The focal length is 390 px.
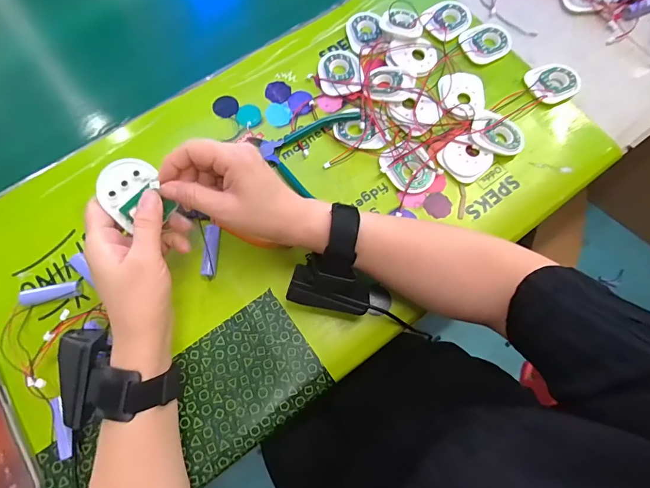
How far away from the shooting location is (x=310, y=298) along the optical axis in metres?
0.340

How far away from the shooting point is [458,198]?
0.400 m

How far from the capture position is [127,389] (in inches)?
10.67

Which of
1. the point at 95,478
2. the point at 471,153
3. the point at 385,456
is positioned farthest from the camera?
the point at 385,456

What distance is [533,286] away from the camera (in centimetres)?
30.9

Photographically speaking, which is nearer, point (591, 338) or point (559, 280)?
point (591, 338)

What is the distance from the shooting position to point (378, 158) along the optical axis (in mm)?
408

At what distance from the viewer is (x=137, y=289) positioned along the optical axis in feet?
0.903

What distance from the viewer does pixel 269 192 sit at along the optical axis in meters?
0.296

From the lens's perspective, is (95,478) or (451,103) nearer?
(95,478)

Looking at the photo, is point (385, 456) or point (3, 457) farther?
point (385, 456)

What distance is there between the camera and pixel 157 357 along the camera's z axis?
287 millimetres

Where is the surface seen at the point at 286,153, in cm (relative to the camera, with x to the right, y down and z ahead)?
(-4.1, -9.7, 41.2)

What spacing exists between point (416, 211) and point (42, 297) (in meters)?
0.371

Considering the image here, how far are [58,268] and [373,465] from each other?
0.421 metres

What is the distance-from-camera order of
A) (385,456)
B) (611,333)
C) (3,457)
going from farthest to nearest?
1. (385,456)
2. (3,457)
3. (611,333)

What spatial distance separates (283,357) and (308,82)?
0.299 m

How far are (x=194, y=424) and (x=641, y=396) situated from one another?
317 millimetres

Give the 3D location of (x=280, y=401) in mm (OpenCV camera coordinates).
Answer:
(-39, 138, 342)

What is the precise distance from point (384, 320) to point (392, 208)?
4.44 inches

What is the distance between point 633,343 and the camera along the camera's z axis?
238 millimetres

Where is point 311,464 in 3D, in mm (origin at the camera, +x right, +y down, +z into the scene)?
(-17, 277, 493)

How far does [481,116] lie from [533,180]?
0.086 metres
